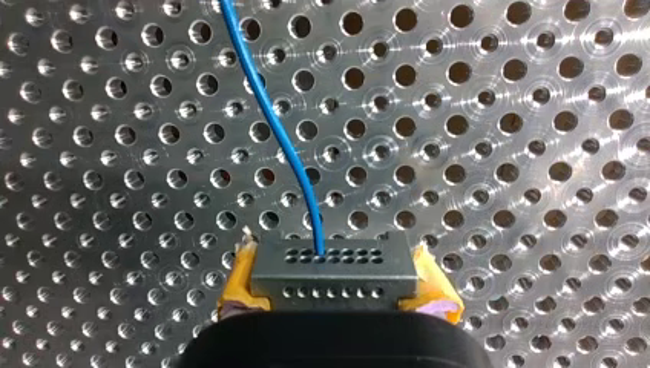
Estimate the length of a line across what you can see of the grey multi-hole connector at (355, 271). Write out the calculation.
Physical size ≈ 4.3 cm
Edge pixels: (253, 271), (414, 271)
Size in the image = 414 - 253 = 161 px
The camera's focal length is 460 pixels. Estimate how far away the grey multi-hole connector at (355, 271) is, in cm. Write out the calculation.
Distance from the camera = focal length * physical size / size in the image = 460 * 4.3 / 161 = 12.3 cm
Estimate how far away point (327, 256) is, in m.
0.129
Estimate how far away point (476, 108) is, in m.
0.180
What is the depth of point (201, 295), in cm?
22.6
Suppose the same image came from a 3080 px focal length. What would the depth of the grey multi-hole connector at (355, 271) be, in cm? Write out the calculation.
Distance from the camera = focal length * physical size / size in the image = 3080 * 4.3 / 161 = 82.3 cm
